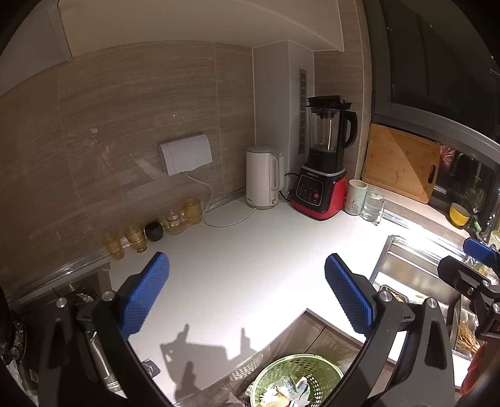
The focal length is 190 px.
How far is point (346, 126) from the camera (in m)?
0.60
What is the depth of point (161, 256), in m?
0.10
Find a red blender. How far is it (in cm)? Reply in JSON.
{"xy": [318, 195], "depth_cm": 71.1}
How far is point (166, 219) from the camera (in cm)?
69.4
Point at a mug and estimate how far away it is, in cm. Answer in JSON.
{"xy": [356, 191], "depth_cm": 69.9}
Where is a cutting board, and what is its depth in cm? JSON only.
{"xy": [402, 163], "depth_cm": 67.0}
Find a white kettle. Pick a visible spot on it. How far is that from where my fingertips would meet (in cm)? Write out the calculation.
Where the fingertips would meet: at (246, 254), depth ≈ 13.1 cm
White kettle: at (264, 161), depth ≈ 73.7 cm
Forward = object depth - fingertip depth = 73.7 - 13.1 = 60.6 cm
Right of the fingertips ≈ 7.1 cm
Down from the fingertips ≈ -20.0 cm
Distance = √(forward² + right² + down²) = √(60.6² + 7.1² + (-20.0)²) = 64.2 cm
